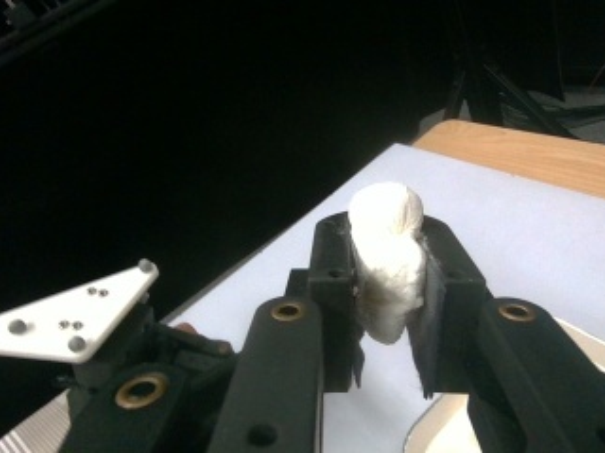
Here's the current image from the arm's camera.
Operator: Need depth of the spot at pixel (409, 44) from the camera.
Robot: In camera coordinates, the spot at pixel (409, 44) has a depth of 115.0 centimetres.
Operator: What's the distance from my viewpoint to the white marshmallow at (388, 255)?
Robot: The white marshmallow at (388, 255) appears at a camera distance of 8.2 centimetres.
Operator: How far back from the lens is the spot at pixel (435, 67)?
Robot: The range from the camera to the spot at pixel (435, 67) is 126.0 centimetres.
